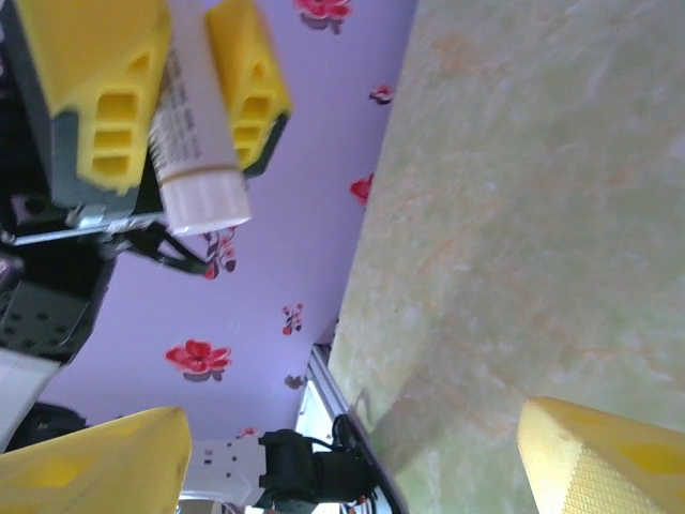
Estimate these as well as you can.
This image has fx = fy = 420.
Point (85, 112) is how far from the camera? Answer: 10.7 centimeters.
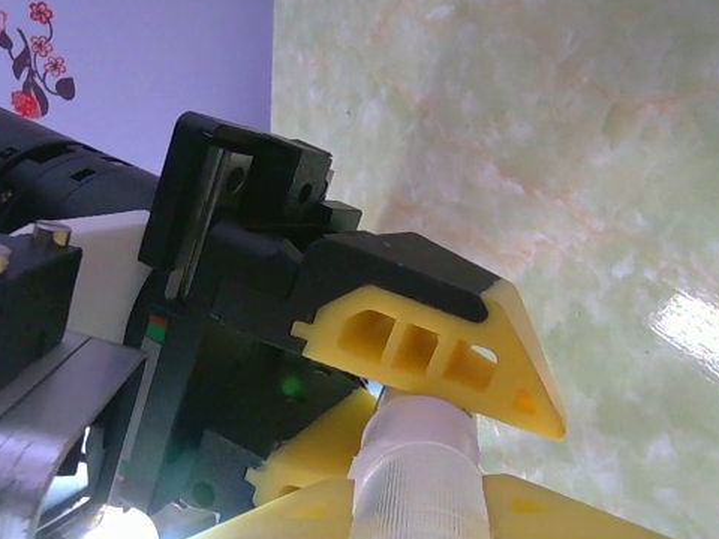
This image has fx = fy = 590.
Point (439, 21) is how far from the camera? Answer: 36.3 centimeters.
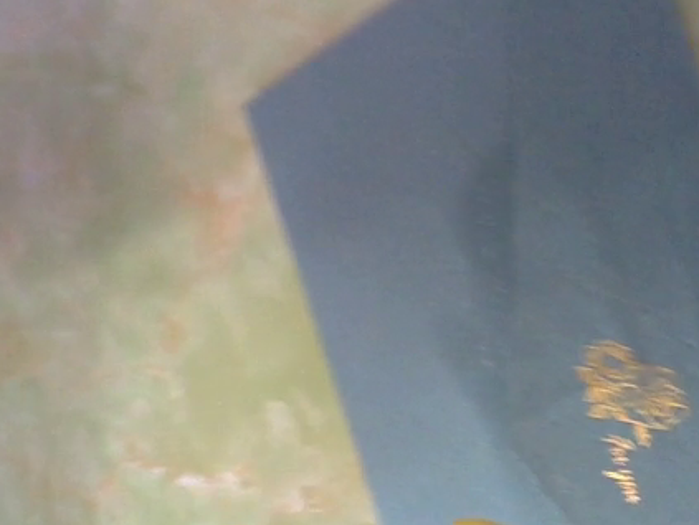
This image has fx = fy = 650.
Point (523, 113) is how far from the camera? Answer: 14.3 centimeters.
